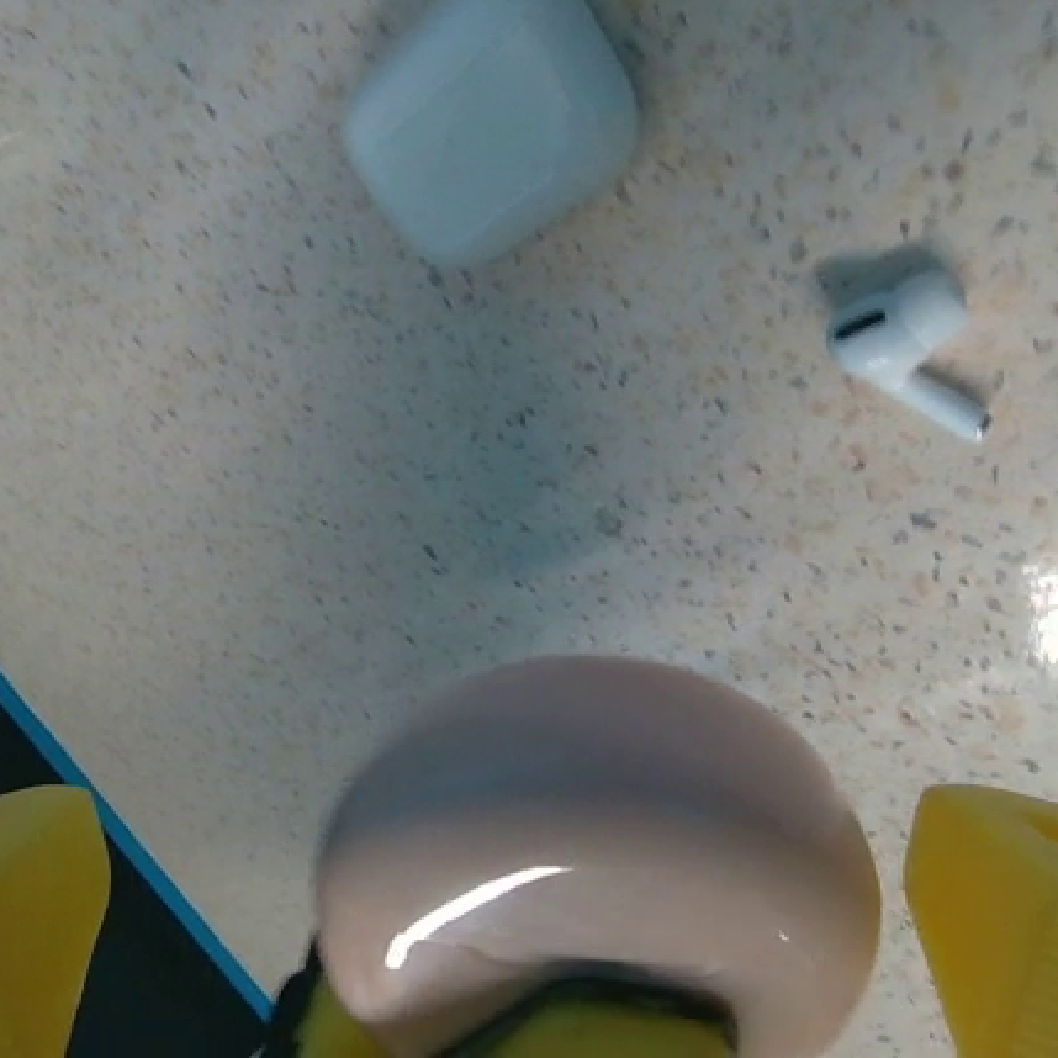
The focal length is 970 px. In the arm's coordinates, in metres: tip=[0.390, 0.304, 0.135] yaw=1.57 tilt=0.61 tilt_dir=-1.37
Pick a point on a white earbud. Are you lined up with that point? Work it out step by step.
White earbud: at (898, 331)
Spot straight below the gripper: (503, 834)
Gap right in the image ~ 0.005 m
Gap up in the image ~ 0.012 m
Image right, in the arm's axes = (cos(yaw), sin(yaw)) = (cos(1.57), sin(1.57)) = (0.001, 1.000)
Image up, in the arm's axes = (-sin(yaw), cos(yaw)) = (-1.000, 0.001)
Move = gap right * image right + gap up * image up = 0.005 * (0.001, 1.000) + 0.012 * (-1.000, 0.001) = (-0.012, 0.005) m
Target = tip + move = (0.390, 0.304) + (-0.012, 0.005) = (0.378, 0.309) m
Distance to move = sqrt((-0.012)**2 + 0.005**2) = 0.013 m
Lined up (within 0.02 m)? 0.013 < 0.02, so yes
